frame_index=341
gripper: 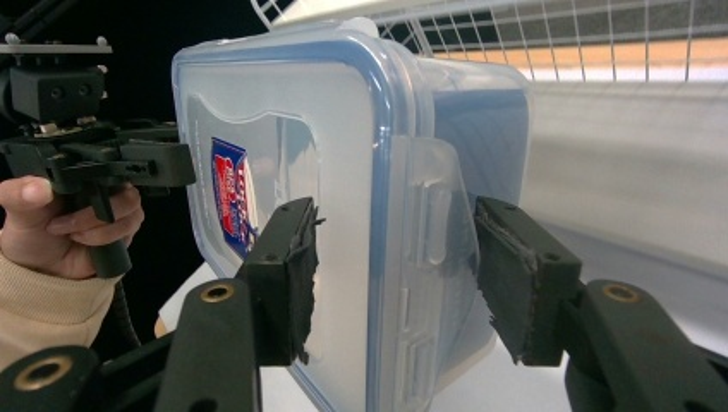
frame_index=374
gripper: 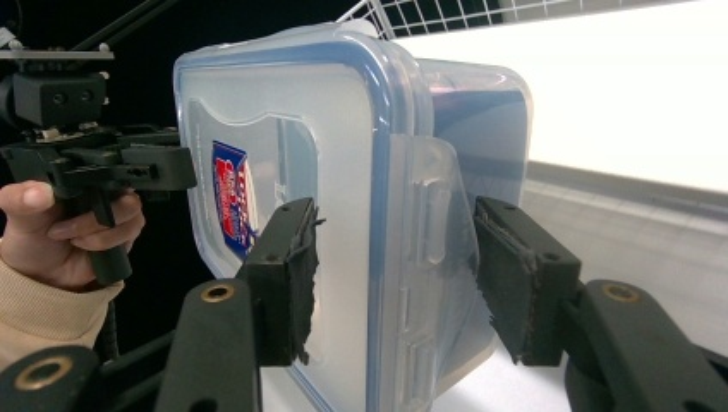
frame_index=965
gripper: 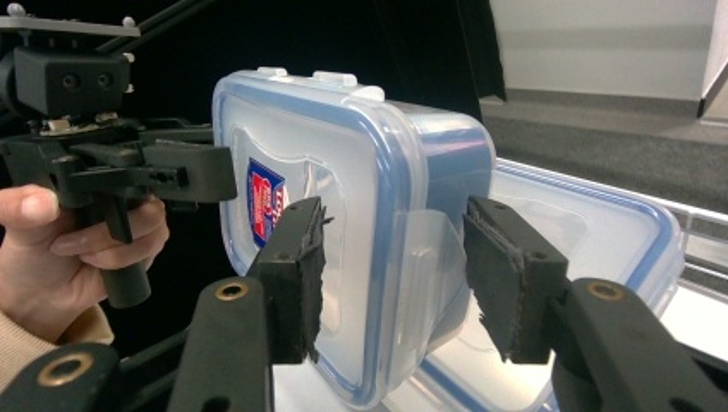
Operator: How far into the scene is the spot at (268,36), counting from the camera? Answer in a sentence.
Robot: That's 1.105 m.
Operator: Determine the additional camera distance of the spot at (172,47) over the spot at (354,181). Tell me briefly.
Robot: Something like 0.882 m.
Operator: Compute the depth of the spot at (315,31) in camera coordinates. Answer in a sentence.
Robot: The depth is 1.178 m.
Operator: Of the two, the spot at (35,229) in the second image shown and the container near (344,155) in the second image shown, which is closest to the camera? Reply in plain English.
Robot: The container near (344,155) in the second image shown, I think.
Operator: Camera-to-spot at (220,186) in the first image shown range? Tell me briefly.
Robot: Depth: 0.215 m.
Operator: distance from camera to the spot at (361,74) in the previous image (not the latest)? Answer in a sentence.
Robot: The depth is 0.079 m.
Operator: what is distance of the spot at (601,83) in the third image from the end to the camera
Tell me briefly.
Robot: 0.342 m from the camera.
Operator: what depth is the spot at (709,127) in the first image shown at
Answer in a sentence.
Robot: The camera is 0.265 m from the spot at (709,127) in the first image shown.
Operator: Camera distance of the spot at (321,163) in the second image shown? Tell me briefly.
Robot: Around 0.100 m.
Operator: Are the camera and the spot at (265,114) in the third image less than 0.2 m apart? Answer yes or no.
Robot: Yes.
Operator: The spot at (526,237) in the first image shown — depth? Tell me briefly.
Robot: Close to 0.078 m.
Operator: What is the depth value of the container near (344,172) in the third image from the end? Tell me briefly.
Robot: 0.092 m.
